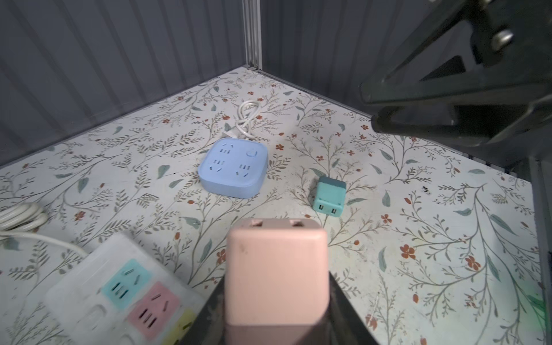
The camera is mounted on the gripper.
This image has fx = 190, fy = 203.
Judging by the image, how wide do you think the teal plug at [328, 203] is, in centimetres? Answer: 4.0
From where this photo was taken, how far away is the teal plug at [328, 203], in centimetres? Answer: 26.5
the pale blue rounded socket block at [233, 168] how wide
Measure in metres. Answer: 0.100
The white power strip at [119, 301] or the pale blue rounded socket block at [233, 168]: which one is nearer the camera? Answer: white power strip
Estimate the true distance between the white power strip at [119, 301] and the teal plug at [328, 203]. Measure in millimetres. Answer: 246
